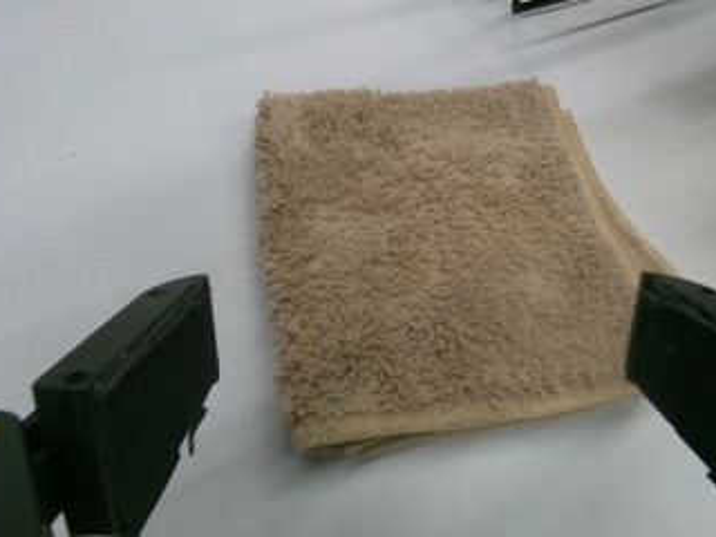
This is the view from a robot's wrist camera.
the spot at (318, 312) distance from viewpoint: 14.4cm
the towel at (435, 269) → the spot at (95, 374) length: 11.0cm
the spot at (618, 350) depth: 14.7cm
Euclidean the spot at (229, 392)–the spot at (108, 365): 7.5cm
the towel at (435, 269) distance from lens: 15.5cm
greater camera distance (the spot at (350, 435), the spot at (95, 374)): the spot at (350, 435)
